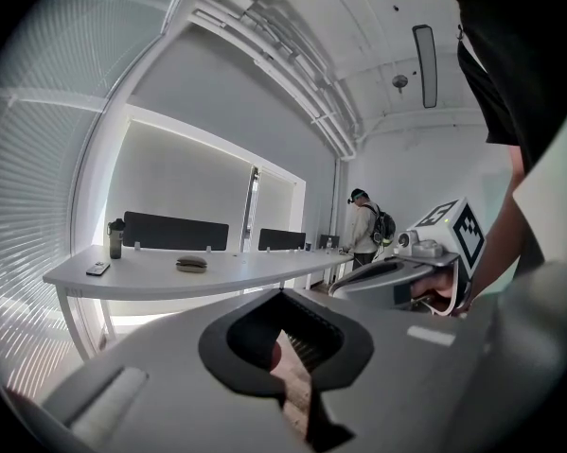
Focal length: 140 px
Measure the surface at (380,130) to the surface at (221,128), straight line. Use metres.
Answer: Roughly 3.50 m in a straight line.
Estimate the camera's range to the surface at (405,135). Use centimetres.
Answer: Depth: 233 cm.
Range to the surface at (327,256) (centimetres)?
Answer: 177 cm, roughly.
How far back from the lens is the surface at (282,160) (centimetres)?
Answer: 177 cm from the camera.
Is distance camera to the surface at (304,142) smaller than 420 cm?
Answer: yep
